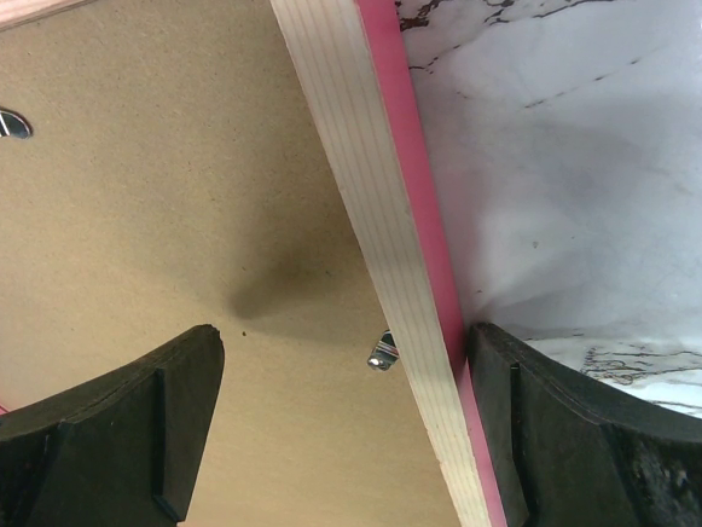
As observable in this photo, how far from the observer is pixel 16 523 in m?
0.06

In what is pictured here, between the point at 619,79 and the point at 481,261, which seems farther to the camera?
the point at 481,261

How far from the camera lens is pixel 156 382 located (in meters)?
0.10

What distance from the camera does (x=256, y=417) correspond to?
8.53 inches

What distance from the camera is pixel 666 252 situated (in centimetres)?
11.0

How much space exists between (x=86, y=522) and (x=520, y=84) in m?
0.11

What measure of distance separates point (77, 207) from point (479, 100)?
4.88 inches

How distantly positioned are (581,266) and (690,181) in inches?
1.24

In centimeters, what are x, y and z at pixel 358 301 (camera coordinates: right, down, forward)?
(0.2, 1.1, 14.3)

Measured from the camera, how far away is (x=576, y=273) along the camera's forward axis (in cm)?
12.2

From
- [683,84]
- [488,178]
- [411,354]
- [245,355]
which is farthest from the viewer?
[245,355]

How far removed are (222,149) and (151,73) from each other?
22 mm

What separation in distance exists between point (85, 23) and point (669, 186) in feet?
0.43

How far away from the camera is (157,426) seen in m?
0.10

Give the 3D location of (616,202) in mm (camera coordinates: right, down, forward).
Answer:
(60, -14, 105)

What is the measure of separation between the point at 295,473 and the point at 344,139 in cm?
21.1

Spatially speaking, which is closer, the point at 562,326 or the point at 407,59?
the point at 407,59

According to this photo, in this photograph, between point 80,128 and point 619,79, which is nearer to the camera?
point 619,79

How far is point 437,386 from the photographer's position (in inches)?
5.37

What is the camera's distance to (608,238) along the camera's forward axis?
0.368ft

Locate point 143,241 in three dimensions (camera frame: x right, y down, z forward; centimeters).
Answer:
(-6.6, -0.7, 15.2)

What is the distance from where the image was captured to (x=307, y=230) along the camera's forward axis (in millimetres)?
129

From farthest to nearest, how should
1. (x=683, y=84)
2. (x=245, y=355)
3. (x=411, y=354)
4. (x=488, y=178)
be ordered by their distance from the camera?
1. (x=245, y=355)
2. (x=411, y=354)
3. (x=488, y=178)
4. (x=683, y=84)
